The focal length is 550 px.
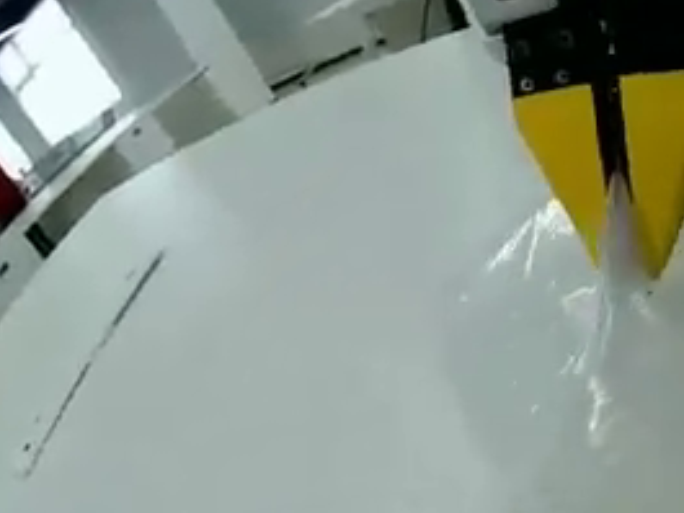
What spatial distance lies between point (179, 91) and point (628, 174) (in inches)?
168.37

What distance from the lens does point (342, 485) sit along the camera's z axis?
0.229 meters

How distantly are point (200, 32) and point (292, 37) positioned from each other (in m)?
1.005

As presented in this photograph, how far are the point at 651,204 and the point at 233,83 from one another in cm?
484.1

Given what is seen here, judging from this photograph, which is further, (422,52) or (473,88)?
(422,52)

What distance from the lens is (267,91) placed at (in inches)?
190.35

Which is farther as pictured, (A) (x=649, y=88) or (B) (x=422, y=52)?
(B) (x=422, y=52)

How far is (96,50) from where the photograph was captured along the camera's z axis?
459.5cm

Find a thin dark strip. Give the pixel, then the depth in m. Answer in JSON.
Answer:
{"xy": [91, 362], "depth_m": 0.496}

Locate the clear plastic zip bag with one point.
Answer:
(553,395)

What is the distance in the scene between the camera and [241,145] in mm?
835

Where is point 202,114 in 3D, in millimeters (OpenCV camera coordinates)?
(-1147, -1199, 4320)

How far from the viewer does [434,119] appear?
0.521 metres

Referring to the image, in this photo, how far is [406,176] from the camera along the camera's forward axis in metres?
0.446

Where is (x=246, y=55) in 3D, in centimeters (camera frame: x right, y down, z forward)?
(-88.1, -184.8, 468.7)

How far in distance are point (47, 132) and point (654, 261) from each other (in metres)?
6.429

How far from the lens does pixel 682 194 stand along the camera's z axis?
103 mm

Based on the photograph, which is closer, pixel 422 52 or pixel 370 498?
pixel 370 498

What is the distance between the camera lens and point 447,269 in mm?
316
